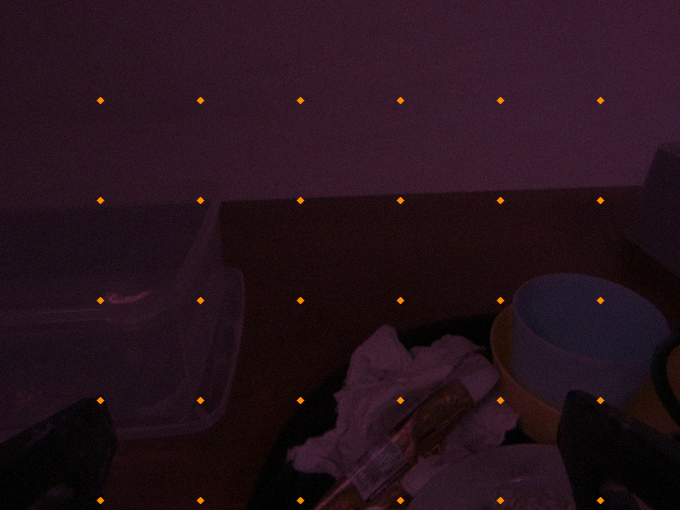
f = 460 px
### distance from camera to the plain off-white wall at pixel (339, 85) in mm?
558 millimetres

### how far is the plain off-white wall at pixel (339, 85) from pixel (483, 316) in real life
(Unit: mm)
337 millimetres

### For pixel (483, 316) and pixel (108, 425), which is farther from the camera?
Pixel (483, 316)

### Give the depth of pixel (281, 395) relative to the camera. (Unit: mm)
327 millimetres

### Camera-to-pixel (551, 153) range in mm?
613 millimetres

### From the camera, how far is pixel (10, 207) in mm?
408 millimetres

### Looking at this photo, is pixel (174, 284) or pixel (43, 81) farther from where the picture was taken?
Pixel (43, 81)

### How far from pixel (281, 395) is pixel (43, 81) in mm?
484 millimetres

